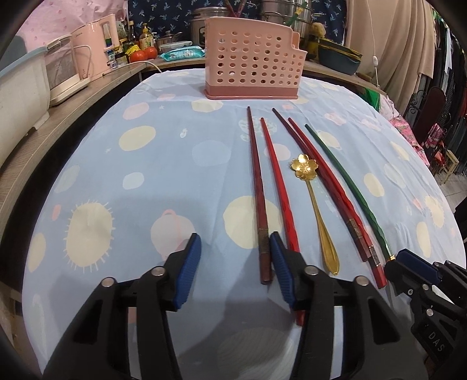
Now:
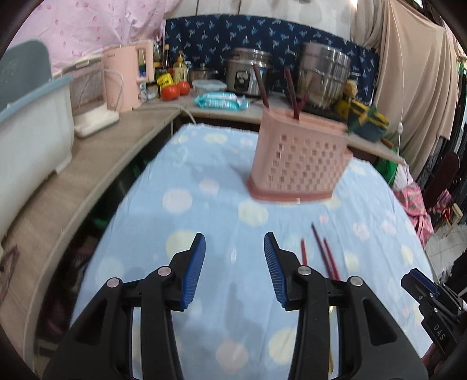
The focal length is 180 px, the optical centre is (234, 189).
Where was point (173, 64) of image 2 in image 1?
[139, 36]
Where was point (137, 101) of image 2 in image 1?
[106, 68]
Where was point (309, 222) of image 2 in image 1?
[269, 108]
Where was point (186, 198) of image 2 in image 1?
[144, 107]
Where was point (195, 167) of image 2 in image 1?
[156, 90]
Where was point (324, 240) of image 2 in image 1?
[289, 120]
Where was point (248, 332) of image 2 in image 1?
[194, 199]
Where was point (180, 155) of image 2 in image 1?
[143, 88]
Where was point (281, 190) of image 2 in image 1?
[234, 84]
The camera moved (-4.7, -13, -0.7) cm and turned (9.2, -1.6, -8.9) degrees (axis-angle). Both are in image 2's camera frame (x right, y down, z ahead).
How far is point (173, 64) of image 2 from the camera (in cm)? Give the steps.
In image 1: (139, 36)
Lens distortion: too large to triangulate
Estimated depth ≈ 80.9 cm
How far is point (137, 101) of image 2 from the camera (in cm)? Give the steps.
In image 1: (106, 68)
Lens distortion: too large to triangulate
Estimated depth ≈ 50.6 cm
